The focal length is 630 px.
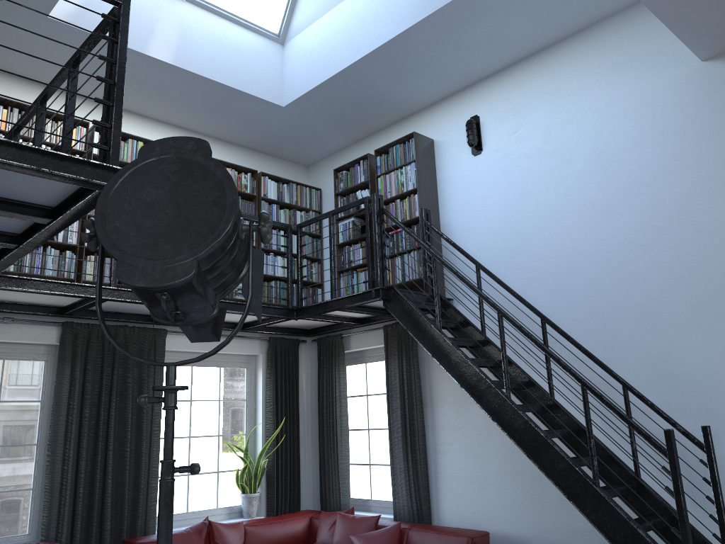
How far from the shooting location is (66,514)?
194 inches

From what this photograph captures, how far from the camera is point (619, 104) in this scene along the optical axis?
16.0 ft

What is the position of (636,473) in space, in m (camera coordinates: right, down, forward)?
(1.77, 1.46, 4.05)

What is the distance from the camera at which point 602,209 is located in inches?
190

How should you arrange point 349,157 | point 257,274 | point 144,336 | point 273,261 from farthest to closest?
point 349,157 > point 273,261 > point 144,336 > point 257,274

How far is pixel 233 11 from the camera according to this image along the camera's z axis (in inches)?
237

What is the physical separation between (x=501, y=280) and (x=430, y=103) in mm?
2023

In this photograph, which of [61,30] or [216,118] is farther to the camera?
[216,118]

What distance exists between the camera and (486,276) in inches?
217

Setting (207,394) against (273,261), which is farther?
(273,261)

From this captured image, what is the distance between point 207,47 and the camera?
5769 millimetres

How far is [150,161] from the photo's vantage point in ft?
4.57

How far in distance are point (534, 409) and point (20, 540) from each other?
4068 mm

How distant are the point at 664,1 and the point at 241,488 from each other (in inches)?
215

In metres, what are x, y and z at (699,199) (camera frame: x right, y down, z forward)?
(2.32, -0.33, 4.32)

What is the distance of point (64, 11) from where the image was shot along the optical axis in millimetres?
4887

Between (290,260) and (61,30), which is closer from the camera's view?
(61,30)

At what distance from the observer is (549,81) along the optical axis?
17.6ft

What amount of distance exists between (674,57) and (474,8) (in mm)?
1518

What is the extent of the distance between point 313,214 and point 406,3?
2.82 meters

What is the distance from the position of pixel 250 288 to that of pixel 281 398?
5.46m

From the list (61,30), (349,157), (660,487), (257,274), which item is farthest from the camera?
(349,157)

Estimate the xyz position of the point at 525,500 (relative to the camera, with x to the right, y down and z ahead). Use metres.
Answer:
(1.28, 1.98, 4.91)
